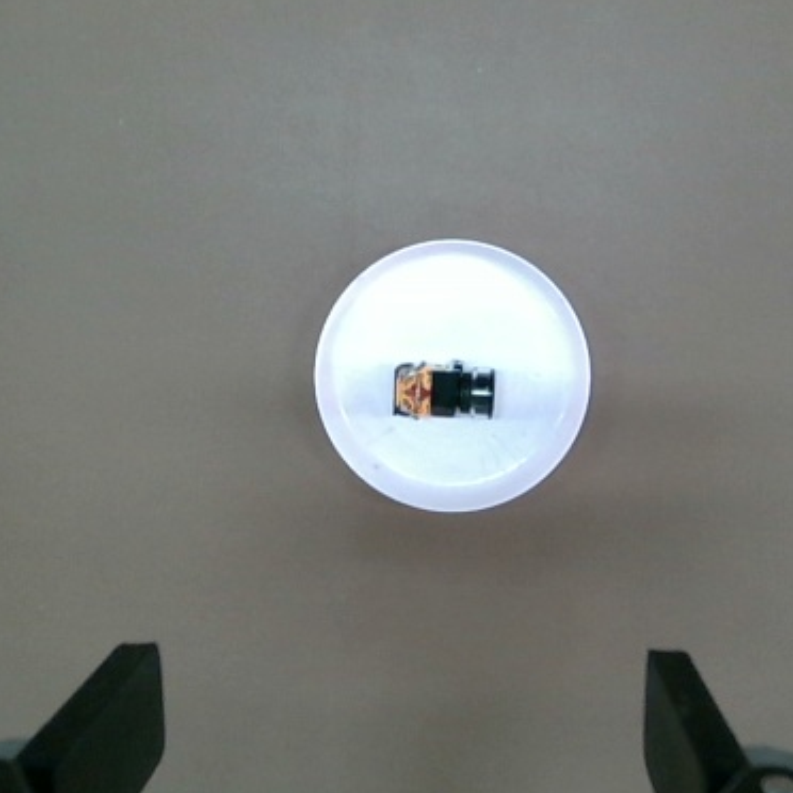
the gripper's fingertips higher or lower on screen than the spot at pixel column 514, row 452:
lower
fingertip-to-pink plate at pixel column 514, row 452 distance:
41.4 centimetres
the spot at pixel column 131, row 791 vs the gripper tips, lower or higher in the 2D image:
lower
